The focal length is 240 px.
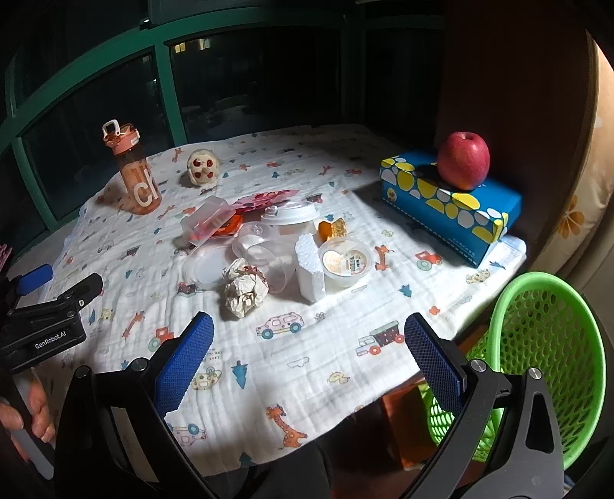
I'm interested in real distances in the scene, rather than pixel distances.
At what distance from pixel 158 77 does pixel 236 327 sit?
684 mm

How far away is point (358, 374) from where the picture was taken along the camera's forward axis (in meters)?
0.205

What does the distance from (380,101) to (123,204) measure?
87.5 cm

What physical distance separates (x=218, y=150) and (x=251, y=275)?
1.793 ft

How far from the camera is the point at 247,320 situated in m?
0.263

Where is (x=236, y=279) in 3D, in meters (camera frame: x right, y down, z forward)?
(-0.079, 0.034, 0.248)

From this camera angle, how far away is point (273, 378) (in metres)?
0.208

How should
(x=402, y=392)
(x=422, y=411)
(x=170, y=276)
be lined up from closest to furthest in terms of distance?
(x=170, y=276) → (x=422, y=411) → (x=402, y=392)

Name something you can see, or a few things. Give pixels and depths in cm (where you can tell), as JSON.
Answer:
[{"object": "green basket", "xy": [553, 346]}, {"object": "foam block", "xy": [309, 269], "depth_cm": 23.8}, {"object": "crumpled paper ball", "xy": [246, 286], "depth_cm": 24.5}]

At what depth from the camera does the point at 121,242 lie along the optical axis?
1.266 ft

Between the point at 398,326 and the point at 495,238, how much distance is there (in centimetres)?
17.4

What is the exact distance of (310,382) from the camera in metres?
0.204

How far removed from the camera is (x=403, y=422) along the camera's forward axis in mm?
351

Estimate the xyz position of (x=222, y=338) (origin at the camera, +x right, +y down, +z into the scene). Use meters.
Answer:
(-0.100, 0.104, 0.245)

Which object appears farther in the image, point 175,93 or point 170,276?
point 175,93

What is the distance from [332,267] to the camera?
28.2 centimetres

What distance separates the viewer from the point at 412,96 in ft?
1.795

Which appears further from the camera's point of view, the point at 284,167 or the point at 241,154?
the point at 241,154
